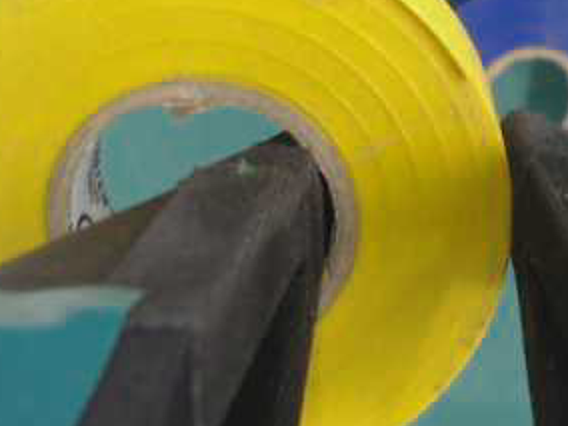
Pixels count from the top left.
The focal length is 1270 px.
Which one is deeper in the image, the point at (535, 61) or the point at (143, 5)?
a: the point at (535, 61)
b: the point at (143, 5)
a: the point at (535, 61)
